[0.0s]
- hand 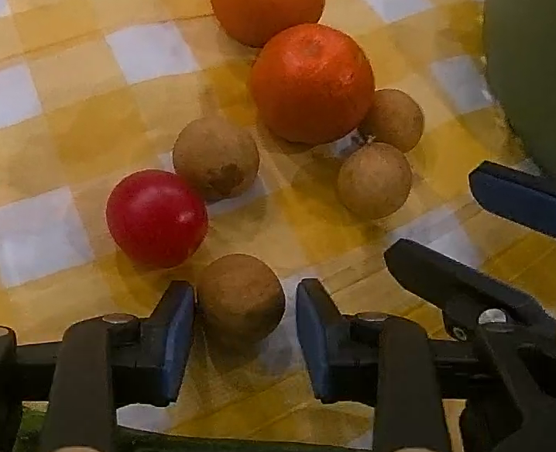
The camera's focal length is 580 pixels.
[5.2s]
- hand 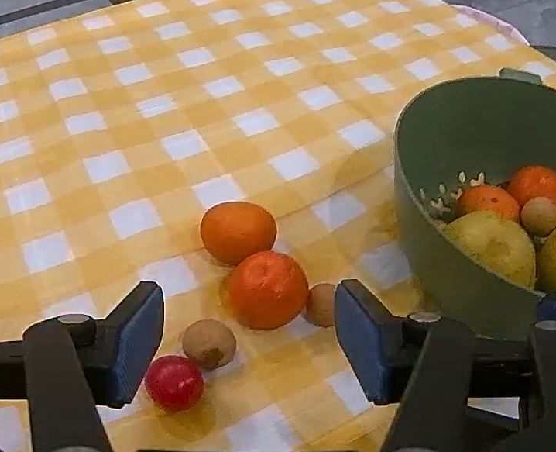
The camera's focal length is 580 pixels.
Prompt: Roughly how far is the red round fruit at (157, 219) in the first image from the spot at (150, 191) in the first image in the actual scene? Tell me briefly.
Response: My estimate is 0.8 cm.

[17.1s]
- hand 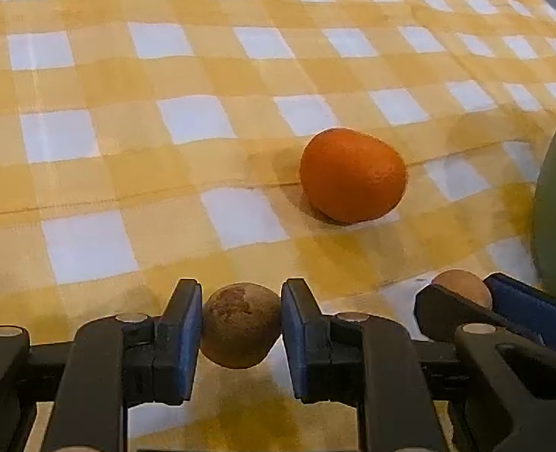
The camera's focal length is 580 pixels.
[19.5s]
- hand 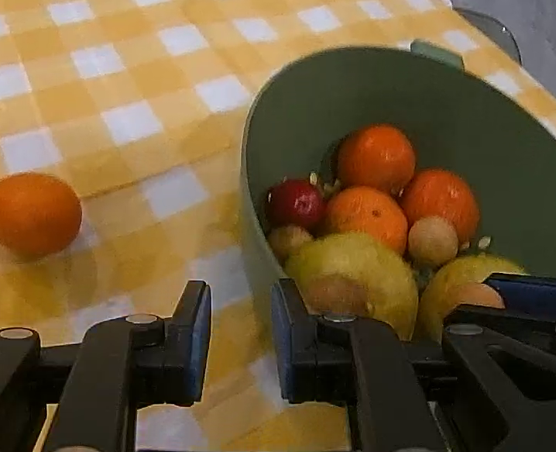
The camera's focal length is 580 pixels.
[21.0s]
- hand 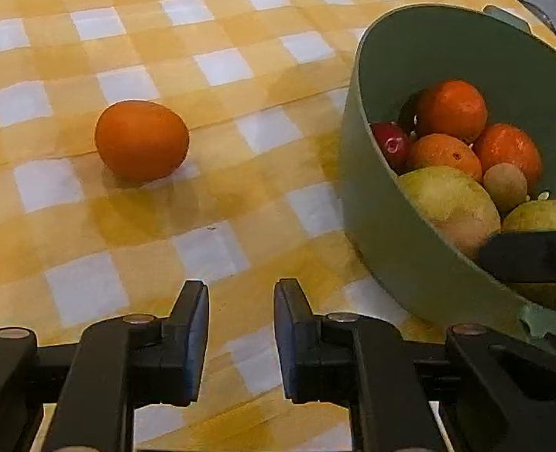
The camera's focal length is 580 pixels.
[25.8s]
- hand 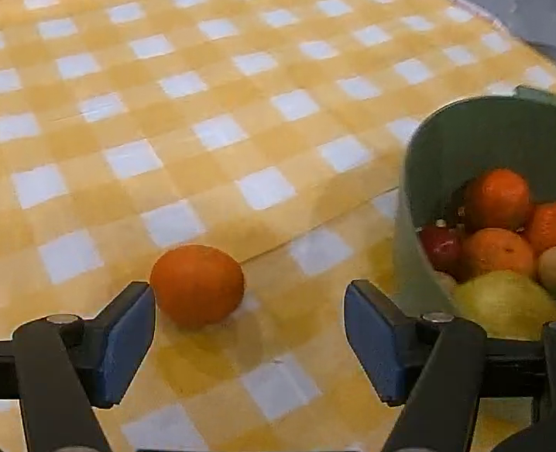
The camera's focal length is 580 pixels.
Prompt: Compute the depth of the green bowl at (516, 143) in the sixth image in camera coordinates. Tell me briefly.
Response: The green bowl at (516, 143) in the sixth image sits about 33.4 cm away.

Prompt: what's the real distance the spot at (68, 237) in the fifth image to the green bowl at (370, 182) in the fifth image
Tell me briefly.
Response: About 13.7 cm.

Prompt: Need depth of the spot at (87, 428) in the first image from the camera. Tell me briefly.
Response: About 6.9 cm.

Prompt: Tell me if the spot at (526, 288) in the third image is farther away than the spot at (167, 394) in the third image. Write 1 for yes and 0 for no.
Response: 1

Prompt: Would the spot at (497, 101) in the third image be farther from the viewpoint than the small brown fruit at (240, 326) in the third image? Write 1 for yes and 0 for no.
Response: 1

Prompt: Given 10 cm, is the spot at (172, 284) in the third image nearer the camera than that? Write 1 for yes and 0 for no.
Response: 0

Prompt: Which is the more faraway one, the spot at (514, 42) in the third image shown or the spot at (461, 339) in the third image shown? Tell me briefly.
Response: The spot at (514, 42) in the third image shown is farther.

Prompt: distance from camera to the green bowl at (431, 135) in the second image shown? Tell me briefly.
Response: The green bowl at (431, 135) in the second image shown sits about 37.9 cm away.

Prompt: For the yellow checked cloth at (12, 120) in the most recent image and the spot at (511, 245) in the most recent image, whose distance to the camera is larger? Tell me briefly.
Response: The more distant is the yellow checked cloth at (12, 120) in the most recent image.

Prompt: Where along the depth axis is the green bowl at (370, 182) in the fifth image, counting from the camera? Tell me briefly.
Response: It's roughly 23.9 cm from the lens.

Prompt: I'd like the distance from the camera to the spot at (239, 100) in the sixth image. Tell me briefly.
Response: The spot at (239, 100) in the sixth image sits about 40.5 cm away.

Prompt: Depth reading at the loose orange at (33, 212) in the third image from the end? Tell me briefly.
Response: Its depth is about 23.9 cm.

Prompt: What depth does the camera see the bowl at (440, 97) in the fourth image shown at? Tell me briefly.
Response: 31.7 cm from the camera.

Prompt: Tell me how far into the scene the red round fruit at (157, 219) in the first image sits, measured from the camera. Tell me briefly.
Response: Its depth is about 16.4 cm.

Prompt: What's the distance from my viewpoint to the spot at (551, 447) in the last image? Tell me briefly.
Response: 6.1 cm or so.

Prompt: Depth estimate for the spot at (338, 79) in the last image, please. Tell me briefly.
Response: Estimated at 43.7 cm.

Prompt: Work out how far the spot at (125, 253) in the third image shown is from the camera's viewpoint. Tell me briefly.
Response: Somewhere near 20.6 cm.

